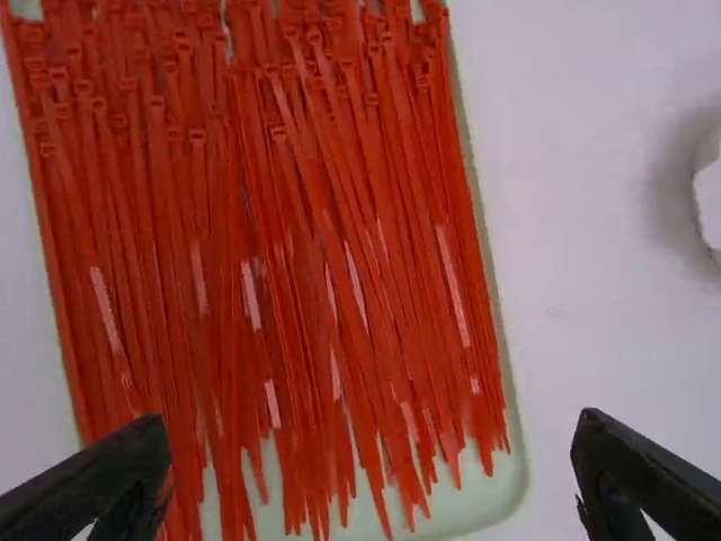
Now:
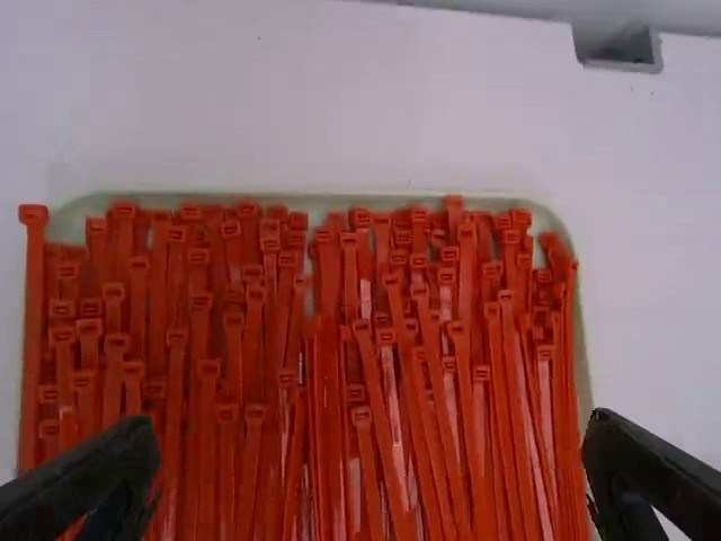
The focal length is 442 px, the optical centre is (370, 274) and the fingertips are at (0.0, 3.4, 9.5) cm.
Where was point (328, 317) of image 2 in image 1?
[244, 62]
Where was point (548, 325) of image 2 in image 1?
[424, 59]
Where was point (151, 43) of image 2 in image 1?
out of view
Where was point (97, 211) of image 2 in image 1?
out of view
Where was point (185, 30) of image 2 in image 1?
out of view
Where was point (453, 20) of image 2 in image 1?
out of view
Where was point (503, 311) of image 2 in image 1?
[385, 51]
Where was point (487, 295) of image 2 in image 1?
[370, 39]
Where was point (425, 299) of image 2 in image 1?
[319, 43]
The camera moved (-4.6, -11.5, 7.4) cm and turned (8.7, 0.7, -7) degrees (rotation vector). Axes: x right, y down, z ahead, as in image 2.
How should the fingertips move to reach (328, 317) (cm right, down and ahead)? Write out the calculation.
Match in image 1: (244, 62)
Lens distortion: small
Without the rotation = (244, 62) rotated by (-8.7, -0.7, 7) degrees = (267, 126)
Parallax in y = 126 - 317 = -191 px
Pixels from centre = 126 - 274 = -148 px
Depth = (focal length * move down - pixels from centre * move ahead) / parallax = (442 * (-11.5) - (-148) * 7.4) / (-191) = (-5083 - (-1095.2)) / (-191) = -3987.8 / (-191) = 20.9 cm
Right of the camera = (x - centre x) * depth / focal length = (328 - 370) * 20.9 / 442 = -2.0 cm
Down from the camera = (y - centre y) * depth / focal length = (317 - 274) * 20.9 / 442 = 2.0 cm
Offset = (right, down, depth) - fingertips = (-2.0, 2.0, 20.9) - (0.0, 3.4, 9.5) = (-2.0, -1.4, 11.4) cm
Between the fingers? no
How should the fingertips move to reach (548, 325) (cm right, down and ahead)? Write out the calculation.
Match in image 1: (424, 59)
Lens distortion: small
Without the rotation = (424, 59) rotated by (-8.7, -0.7, 7) degrees = (436, 144)
Parallax in y = 144 - 325 = -181 px
Pixels from centre = 144 - 274 = -130 px
Depth = (focal length * move down - pixels from centre * move ahead) / parallax = (442 * (-11.5) - (-130) * 7.4) / (-181) = (-5083 - (-962)) / (-181) = -4121 / (-181) = 22.8 cm
Right of the camera = (x - centre x) * depth / focal length = (548 - 370) * 22.8 / 442 = 9.2 cm
Down from the camera = (y - centre y) * depth / focal length = (325 - 274) * 22.8 / 442 = 2.6 cm
Offset = (right, down, depth) - fingertips = (9.2, 2.6, 22.8) - (0.0, 3.4, 9.5) = (9.2, -0.8, 13.3) cm
Between the fingers? no
